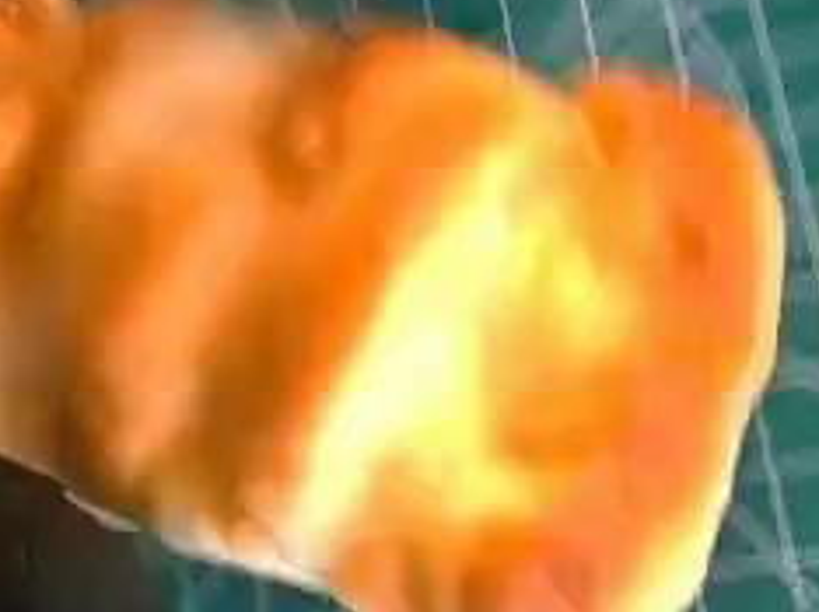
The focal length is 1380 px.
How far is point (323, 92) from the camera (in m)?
0.134
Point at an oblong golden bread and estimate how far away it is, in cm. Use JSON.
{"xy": [320, 337], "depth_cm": 12.2}
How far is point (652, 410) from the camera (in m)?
0.118
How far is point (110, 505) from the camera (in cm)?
13.6
